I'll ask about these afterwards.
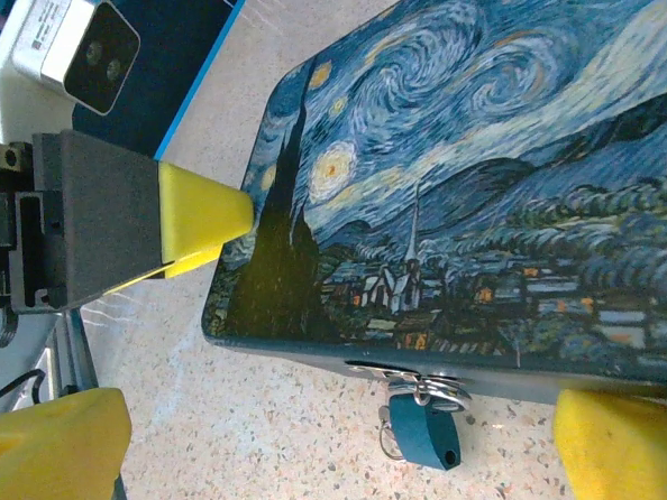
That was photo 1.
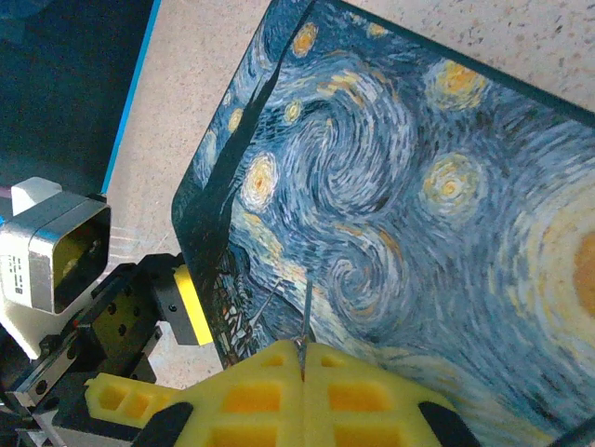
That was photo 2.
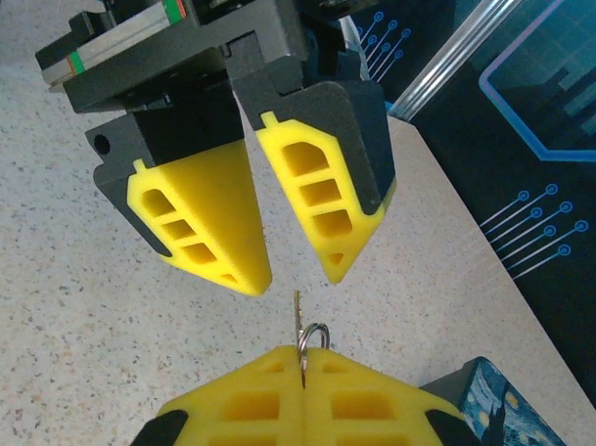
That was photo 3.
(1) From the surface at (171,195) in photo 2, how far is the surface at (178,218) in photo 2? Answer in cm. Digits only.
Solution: 21.8
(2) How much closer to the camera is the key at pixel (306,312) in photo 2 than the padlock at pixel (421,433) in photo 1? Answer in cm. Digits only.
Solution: 2.8
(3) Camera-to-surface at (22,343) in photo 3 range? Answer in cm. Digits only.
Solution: 22.1
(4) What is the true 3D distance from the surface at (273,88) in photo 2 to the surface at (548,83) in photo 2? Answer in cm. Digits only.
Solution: 10.7
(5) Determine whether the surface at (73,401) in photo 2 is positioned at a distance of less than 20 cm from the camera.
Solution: yes
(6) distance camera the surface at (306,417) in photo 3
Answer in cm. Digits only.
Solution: 6.2
